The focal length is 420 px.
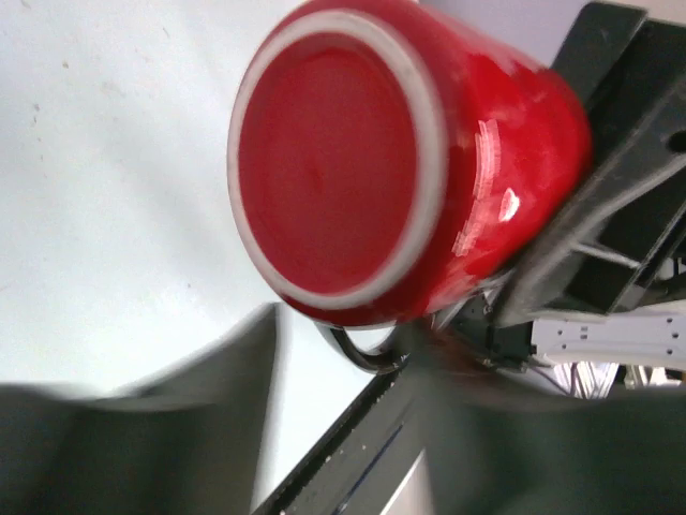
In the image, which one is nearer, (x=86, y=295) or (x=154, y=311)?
(x=86, y=295)

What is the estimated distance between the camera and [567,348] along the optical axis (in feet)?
1.754

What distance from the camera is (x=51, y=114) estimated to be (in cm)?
34.5

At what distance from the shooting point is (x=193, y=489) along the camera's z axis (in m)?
0.084

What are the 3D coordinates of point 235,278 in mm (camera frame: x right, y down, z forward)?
(-117, 18, 439)

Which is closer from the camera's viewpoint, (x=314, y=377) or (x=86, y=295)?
(x=86, y=295)

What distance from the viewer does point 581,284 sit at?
0.163 metres

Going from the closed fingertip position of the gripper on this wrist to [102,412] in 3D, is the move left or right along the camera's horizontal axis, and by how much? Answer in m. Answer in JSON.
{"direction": "left", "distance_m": 0.030}

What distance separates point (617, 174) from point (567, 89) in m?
0.035

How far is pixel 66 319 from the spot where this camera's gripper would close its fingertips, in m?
0.297

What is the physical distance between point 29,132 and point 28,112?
0.017 m

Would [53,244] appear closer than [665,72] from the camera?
No

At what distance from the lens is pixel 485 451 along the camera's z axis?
82 mm

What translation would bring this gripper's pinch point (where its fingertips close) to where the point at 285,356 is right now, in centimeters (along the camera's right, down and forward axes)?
(-6.7, 9.0, 32.3)

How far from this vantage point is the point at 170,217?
402mm

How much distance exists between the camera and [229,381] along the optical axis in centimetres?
10.9

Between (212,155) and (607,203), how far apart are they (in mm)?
387

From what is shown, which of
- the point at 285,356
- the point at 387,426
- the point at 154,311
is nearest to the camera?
the point at 154,311

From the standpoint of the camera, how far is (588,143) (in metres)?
0.137

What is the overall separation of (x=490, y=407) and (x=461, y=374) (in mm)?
20

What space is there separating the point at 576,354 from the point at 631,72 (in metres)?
0.467

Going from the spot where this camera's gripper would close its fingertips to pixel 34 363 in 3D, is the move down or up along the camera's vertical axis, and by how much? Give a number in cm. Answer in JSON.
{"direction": "down", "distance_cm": 6.2}

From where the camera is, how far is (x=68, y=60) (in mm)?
357

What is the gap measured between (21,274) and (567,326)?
58.7 cm

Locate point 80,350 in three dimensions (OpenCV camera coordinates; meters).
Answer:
(-0.220, 0.074, 0.344)

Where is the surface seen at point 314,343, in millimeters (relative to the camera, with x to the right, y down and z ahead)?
(-38, 99, 499)

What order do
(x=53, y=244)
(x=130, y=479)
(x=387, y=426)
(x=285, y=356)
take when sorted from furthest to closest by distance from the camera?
1. (x=387, y=426)
2. (x=285, y=356)
3. (x=53, y=244)
4. (x=130, y=479)
